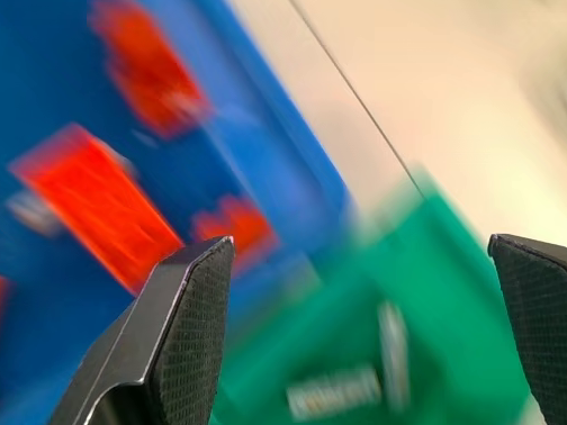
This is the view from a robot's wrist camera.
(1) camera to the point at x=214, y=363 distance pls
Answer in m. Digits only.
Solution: 0.083
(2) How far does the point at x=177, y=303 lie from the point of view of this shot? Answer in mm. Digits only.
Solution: 69
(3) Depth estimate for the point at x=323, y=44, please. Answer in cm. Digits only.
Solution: 29.6
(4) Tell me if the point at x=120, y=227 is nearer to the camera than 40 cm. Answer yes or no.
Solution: Yes
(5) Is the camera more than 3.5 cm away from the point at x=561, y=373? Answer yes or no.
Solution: Yes
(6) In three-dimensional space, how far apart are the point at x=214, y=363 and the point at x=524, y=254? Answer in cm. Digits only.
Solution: 6.3
